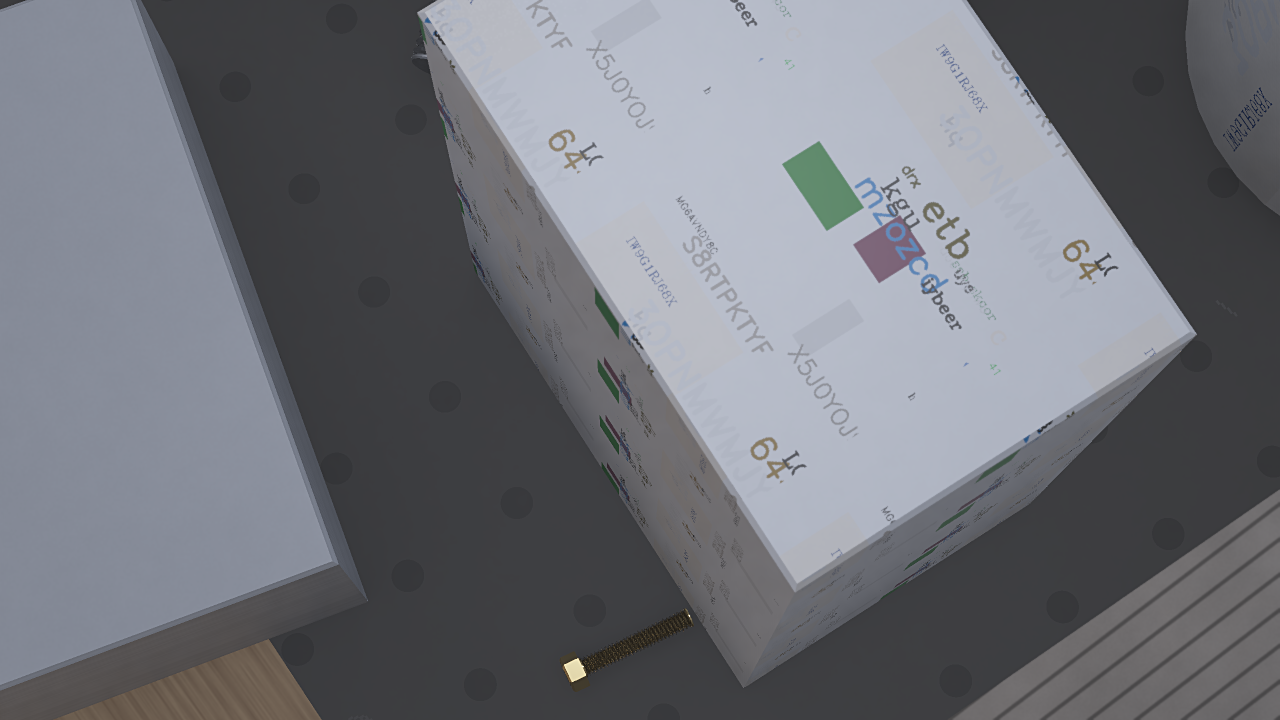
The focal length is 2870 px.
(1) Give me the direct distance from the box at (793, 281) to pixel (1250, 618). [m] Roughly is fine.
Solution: Straight line: 0.87 m.
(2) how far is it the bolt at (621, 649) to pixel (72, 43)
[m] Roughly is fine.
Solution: I get 0.15 m.
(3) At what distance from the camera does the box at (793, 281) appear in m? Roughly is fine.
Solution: It's roughly 0.39 m from the lens.
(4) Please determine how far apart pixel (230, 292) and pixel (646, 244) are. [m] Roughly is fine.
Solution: About 0.13 m, straight-line.
